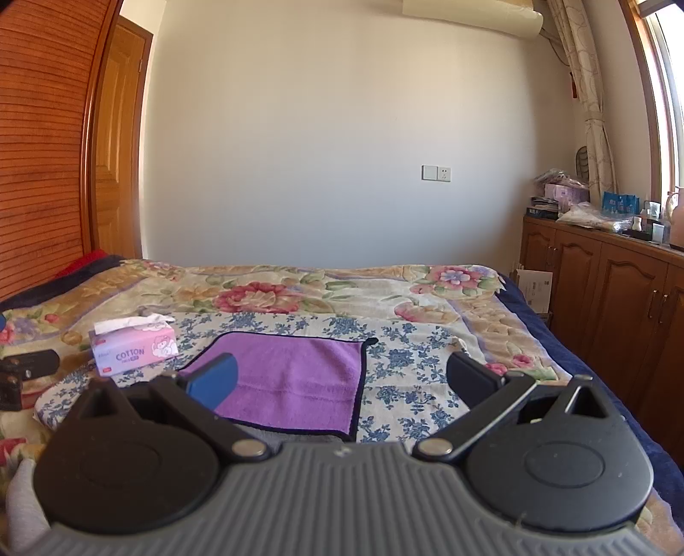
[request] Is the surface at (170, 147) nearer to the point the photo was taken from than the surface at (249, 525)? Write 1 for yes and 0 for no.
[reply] 0
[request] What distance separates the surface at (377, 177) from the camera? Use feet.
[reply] approximately 5.6 ft
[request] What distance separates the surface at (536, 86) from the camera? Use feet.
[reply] approximately 4.7 ft
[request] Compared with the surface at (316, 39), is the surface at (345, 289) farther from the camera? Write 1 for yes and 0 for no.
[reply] 0
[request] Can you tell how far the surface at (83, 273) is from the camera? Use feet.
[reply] approximately 2.6 ft
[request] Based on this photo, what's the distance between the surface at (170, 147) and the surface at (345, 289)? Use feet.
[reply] approximately 5.3 ft
